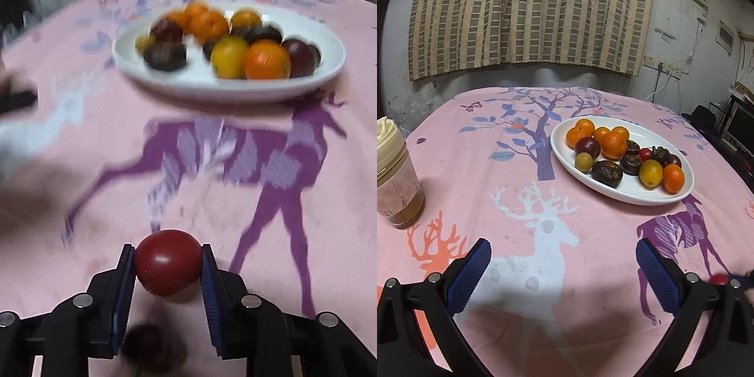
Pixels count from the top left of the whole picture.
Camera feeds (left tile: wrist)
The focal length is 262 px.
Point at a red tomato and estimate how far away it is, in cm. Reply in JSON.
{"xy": [167, 267], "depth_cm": 10.6}
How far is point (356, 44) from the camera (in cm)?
25.9
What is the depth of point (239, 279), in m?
0.09
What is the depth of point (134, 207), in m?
0.17
